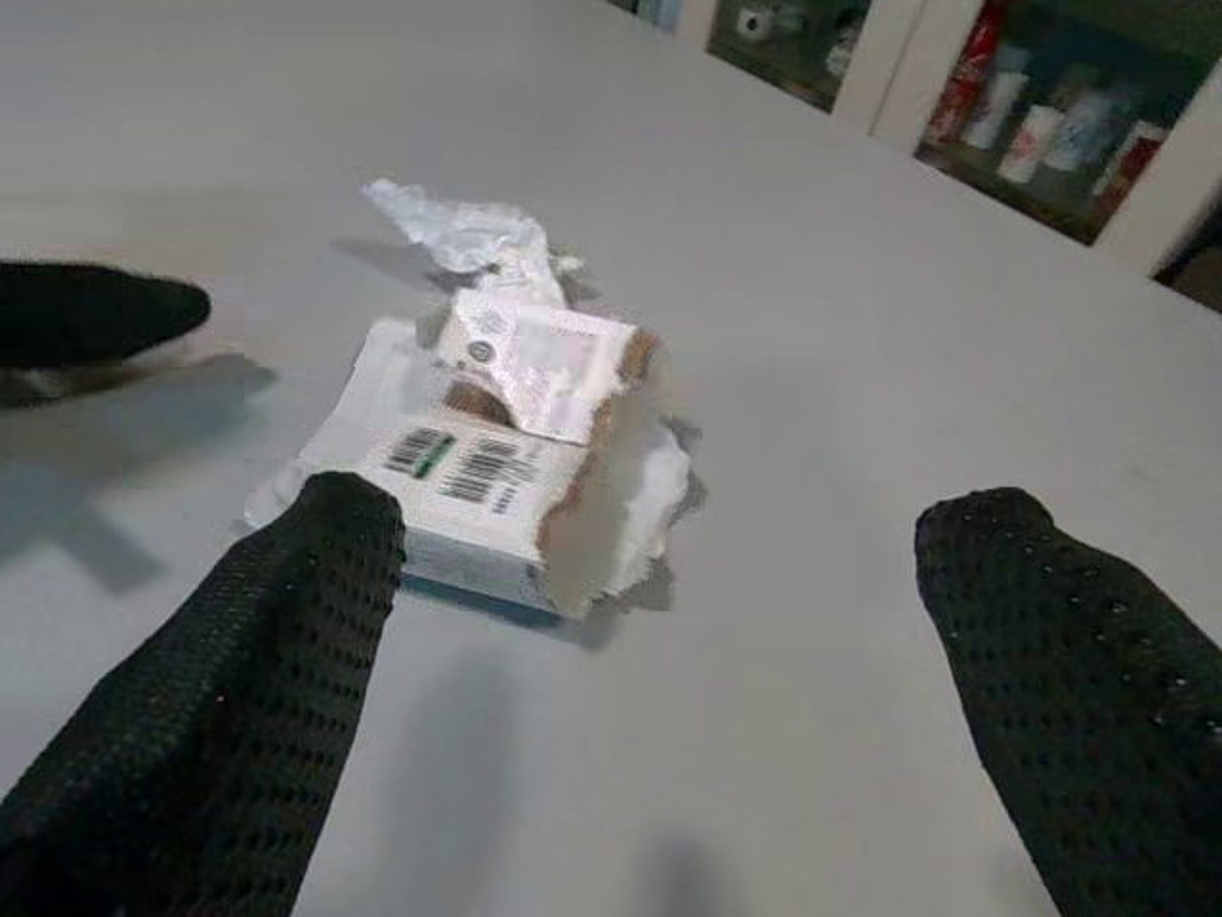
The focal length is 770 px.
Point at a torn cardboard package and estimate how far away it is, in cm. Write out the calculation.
Position in the image: (506, 415)
Edge pixels: (357, 358), (688, 464)
Size in pixels = √((688 − 357)² + (464 − 358)²) = 348 px
Physical size ≈ 12.1 cm
Depth = focal length × physical size / size in pixels = 770 × 12.1 / 348 = 26.8 cm
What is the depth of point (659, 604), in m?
0.217
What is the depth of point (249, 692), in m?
0.063
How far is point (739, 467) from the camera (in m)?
0.267
